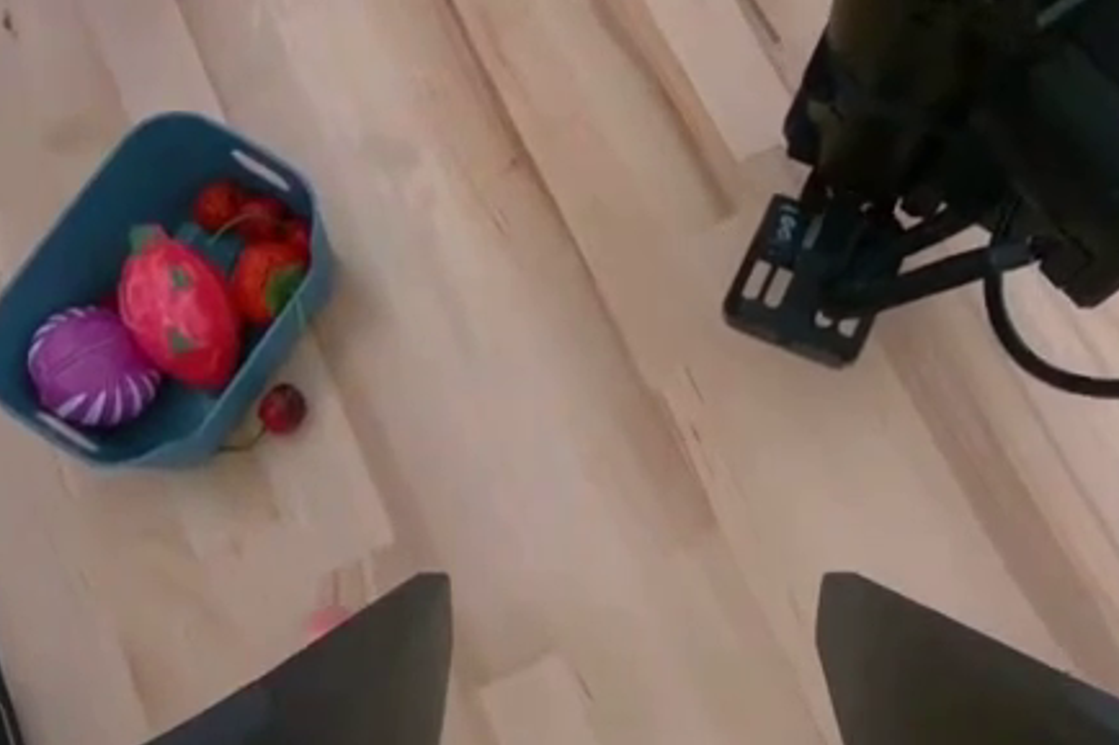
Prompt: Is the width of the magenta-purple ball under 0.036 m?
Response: No

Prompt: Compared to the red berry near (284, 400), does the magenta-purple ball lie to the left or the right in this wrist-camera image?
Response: Left

